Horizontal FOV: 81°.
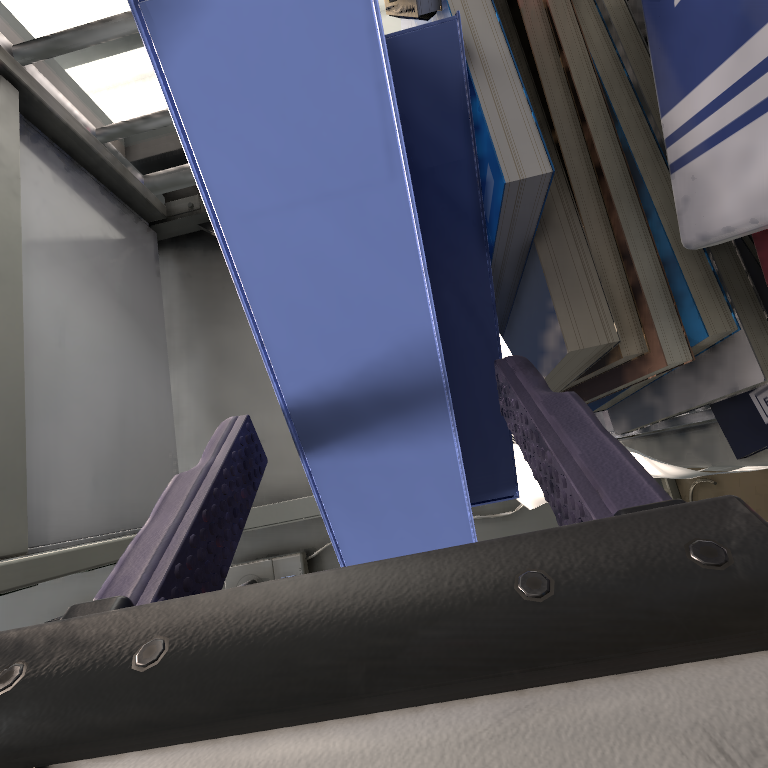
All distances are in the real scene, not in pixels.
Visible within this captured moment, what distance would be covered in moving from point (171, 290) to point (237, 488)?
0.694 meters

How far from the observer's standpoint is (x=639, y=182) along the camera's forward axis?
0.619 feet

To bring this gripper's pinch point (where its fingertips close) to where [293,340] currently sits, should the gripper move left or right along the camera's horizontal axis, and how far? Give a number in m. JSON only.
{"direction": "left", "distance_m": 0.025}

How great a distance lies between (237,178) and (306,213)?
0.063ft

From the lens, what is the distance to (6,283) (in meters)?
0.394

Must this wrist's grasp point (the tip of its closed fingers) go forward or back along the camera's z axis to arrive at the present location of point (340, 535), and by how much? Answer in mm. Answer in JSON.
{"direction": "forward", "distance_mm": 20}

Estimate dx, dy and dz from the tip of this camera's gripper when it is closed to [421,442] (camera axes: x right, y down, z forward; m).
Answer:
(0.016, 0.010, 0.002)

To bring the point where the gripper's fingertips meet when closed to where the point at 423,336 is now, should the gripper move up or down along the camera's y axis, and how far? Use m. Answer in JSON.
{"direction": "up", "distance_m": 0.024}

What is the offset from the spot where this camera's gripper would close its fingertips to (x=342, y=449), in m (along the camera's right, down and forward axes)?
(-0.011, 0.013, 0.003)

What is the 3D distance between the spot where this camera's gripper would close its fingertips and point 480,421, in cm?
11.1

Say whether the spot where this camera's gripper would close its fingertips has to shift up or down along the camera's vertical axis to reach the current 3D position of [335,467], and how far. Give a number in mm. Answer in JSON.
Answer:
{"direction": "down", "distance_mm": 20}

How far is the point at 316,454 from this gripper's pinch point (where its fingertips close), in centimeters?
2.5

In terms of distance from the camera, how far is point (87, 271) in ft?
1.753

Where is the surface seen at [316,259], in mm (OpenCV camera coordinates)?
(-19, -35, 127)

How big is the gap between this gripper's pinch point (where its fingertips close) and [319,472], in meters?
0.030

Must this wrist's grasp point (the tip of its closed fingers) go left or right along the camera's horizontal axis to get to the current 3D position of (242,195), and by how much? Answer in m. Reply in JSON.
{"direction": "left", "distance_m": 0.034}

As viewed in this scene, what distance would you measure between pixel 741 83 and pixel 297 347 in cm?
14.5

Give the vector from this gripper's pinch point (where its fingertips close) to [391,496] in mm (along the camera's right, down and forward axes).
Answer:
(6, 31, 12)

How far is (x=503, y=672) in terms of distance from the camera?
1.86 inches

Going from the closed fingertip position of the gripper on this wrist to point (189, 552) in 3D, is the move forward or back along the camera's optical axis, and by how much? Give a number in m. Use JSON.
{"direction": "back", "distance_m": 0.052}
